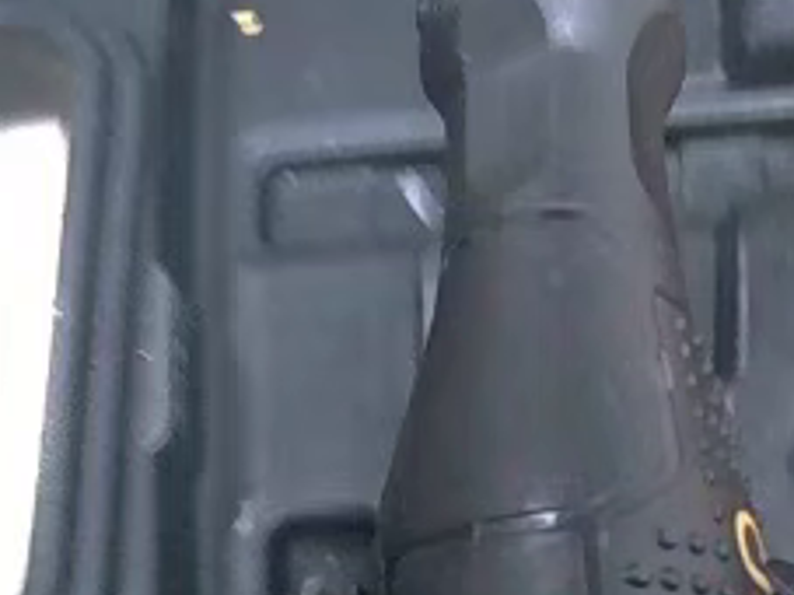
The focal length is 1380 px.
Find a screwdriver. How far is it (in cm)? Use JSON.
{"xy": [575, 561], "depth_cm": 8.3}
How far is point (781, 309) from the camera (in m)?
0.151
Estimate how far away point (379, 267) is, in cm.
17.1
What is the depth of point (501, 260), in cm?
9.2
